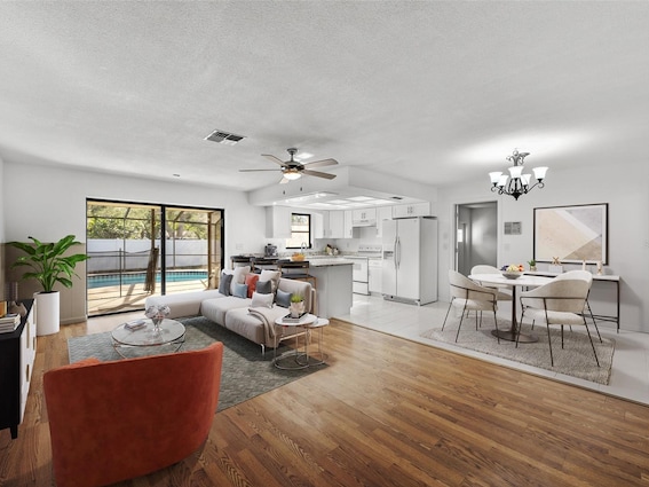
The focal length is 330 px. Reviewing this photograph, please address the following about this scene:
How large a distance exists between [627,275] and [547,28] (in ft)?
15.7

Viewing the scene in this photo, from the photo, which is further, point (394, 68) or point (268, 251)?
point (268, 251)

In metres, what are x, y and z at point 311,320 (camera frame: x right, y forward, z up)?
(-0.14, 3.47, -0.82)

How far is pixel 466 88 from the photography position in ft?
8.22

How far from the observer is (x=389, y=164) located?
192 inches

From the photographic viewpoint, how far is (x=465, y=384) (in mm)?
3034

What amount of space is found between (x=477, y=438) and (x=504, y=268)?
408 cm

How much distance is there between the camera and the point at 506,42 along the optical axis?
1.93m

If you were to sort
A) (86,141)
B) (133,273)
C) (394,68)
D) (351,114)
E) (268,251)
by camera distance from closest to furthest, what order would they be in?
1. (394,68)
2. (351,114)
3. (86,141)
4. (133,273)
5. (268,251)

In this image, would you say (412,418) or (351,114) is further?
(351,114)

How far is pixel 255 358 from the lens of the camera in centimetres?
365

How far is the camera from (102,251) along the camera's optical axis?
5.79 metres

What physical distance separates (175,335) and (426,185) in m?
5.30

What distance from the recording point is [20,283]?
4700 mm

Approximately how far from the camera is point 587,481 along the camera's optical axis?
6.10ft

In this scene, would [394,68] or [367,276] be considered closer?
[394,68]

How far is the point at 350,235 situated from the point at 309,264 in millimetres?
3189

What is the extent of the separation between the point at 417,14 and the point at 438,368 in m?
3.08

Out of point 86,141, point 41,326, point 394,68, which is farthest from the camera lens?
point 41,326

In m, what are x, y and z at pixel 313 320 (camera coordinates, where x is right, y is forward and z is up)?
(-0.12, 3.48, -0.82)

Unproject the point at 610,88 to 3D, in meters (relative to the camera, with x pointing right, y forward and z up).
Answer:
(2.16, 2.50, 1.17)

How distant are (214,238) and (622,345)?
699 centimetres

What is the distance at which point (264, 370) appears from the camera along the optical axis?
10.9 ft
